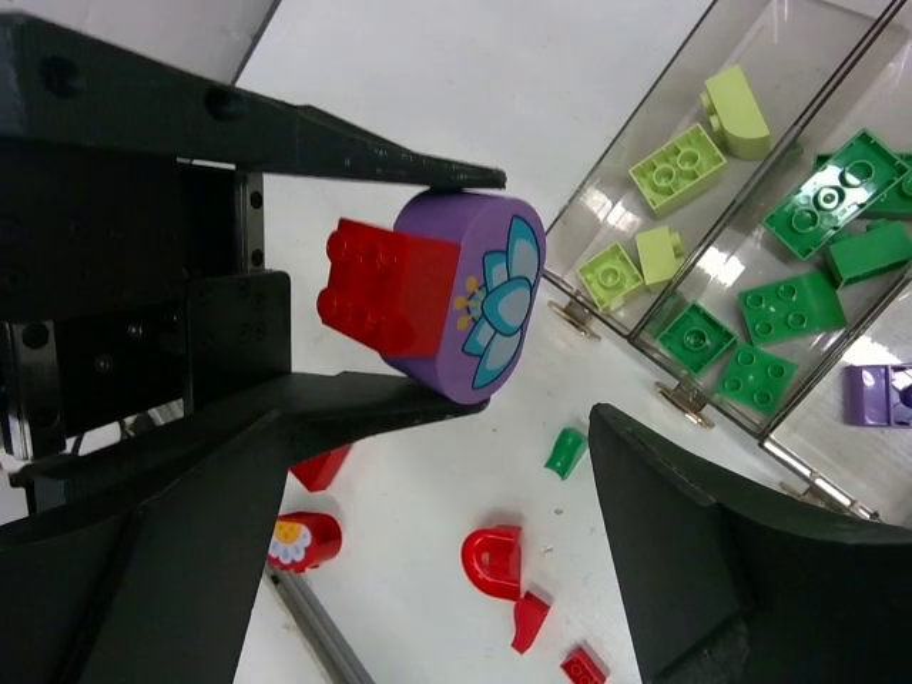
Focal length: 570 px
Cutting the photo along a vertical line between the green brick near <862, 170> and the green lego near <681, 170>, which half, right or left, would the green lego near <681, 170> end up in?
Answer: left
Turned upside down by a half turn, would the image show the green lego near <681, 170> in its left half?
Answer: yes
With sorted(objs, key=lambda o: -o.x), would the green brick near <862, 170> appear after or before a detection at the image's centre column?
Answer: before
